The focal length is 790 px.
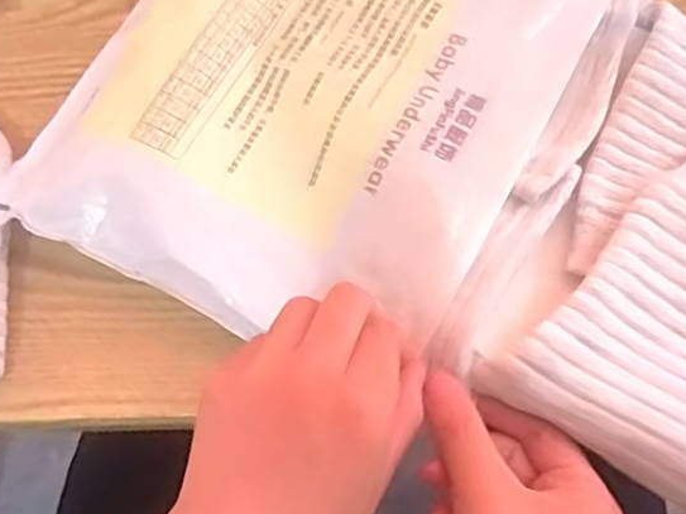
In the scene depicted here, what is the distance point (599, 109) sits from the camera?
426mm

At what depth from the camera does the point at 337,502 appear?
279 mm

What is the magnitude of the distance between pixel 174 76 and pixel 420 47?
130mm

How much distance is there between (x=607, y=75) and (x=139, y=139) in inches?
9.94

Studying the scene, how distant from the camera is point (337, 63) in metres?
0.419

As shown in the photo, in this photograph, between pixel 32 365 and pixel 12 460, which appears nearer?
pixel 32 365

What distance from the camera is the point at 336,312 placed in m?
0.316

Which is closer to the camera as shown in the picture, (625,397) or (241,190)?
(625,397)

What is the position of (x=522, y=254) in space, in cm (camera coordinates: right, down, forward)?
(8.3, -0.1, 36.8)

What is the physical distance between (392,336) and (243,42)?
20.2 centimetres

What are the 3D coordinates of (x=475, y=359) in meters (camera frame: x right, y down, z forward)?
(0.058, 0.045, 0.351)

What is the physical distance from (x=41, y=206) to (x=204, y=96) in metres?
0.100

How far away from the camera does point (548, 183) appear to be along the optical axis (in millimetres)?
383

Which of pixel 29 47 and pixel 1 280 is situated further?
pixel 29 47

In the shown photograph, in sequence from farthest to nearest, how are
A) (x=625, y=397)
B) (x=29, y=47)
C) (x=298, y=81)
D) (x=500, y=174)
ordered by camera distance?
(x=29, y=47) → (x=298, y=81) → (x=500, y=174) → (x=625, y=397)

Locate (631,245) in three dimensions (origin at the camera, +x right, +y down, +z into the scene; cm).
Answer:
(13.4, -0.5, 37.0)

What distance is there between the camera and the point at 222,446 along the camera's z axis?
11.26 inches

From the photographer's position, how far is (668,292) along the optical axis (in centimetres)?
36.5

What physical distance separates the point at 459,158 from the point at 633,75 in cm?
12.3

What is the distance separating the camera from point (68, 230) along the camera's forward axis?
0.390 m

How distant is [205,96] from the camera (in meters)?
0.411

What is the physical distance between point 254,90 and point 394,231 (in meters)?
0.114

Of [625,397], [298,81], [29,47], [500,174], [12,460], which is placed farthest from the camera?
[12,460]
